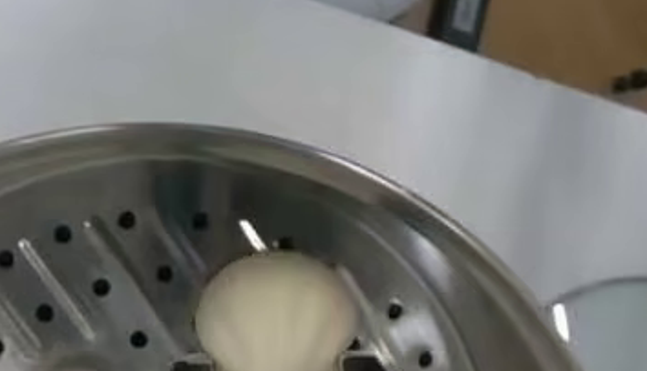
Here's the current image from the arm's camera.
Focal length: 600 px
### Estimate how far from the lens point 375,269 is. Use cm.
~24.8 centimetres

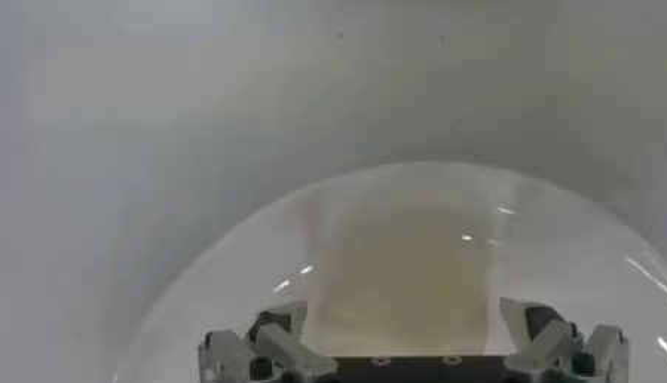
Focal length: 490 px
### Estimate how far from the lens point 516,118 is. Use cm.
~24.4 centimetres

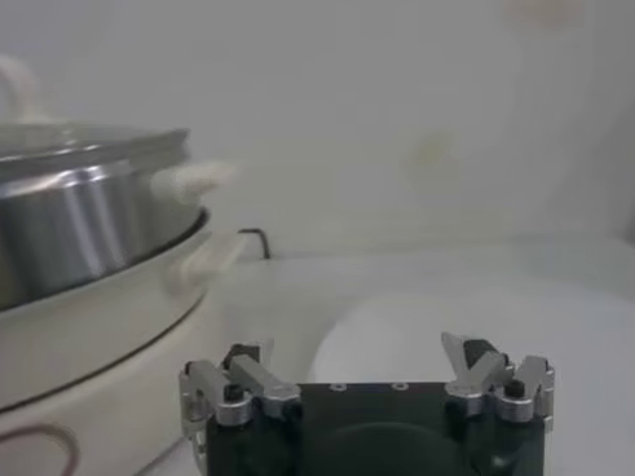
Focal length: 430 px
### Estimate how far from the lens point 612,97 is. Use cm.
~55.3 centimetres

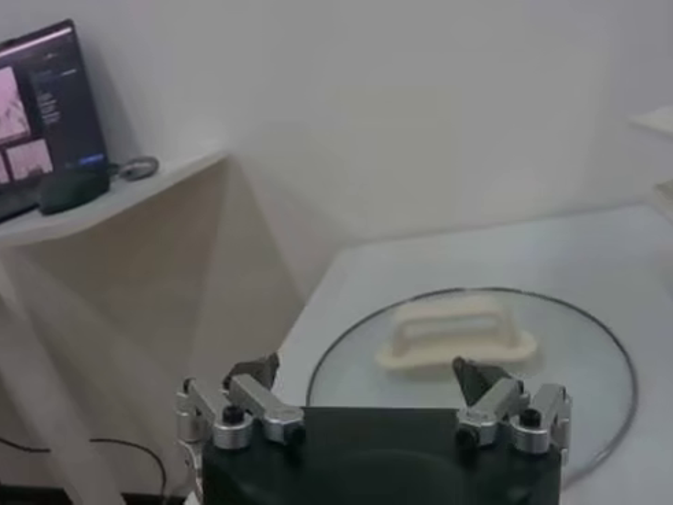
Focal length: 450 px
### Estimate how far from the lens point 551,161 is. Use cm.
~63.7 centimetres

